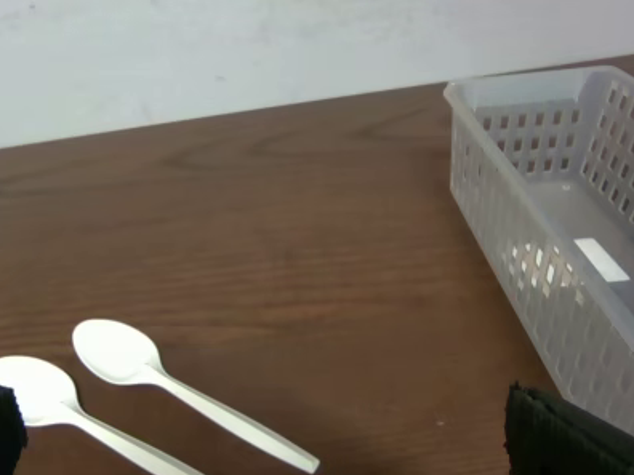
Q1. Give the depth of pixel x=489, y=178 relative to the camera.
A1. Close to 13.1 inches.

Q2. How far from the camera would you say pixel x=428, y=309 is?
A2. The depth is 13.4 inches.

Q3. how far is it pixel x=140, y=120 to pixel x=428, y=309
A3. About 15.7 inches.

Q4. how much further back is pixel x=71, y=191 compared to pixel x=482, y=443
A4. 8.2 inches, approximately.

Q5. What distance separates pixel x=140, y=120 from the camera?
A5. 22.5 inches from the camera.

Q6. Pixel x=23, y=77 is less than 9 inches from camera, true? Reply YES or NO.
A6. NO

